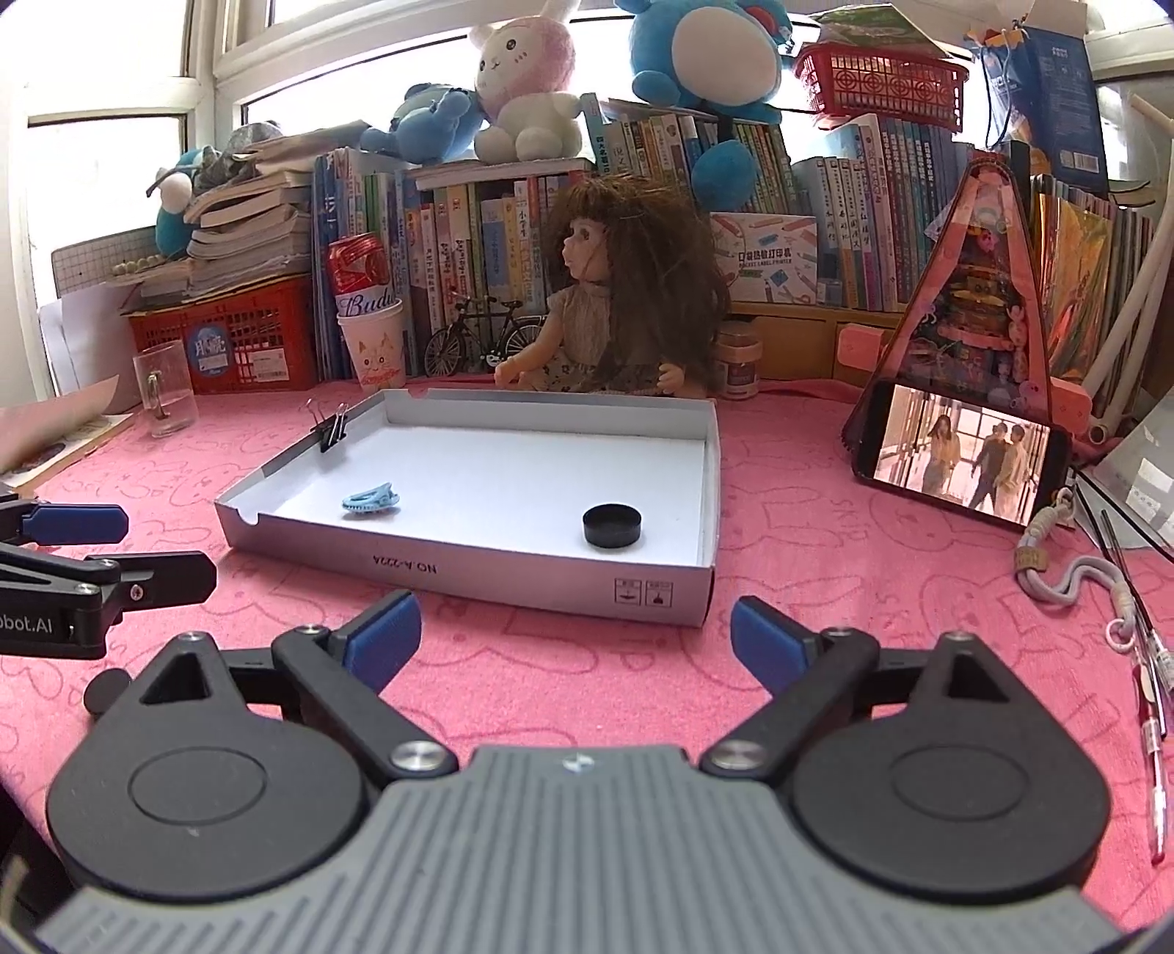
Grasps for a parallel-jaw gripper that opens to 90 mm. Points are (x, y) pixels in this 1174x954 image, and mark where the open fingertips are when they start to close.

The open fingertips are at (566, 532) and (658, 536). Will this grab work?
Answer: Yes

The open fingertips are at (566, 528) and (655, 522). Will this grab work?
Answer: Yes

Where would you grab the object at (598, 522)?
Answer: [[567, 531], [657, 531]]

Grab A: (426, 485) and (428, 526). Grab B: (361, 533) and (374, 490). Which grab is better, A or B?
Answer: B

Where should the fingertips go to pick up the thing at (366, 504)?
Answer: [[333, 511], [412, 508]]

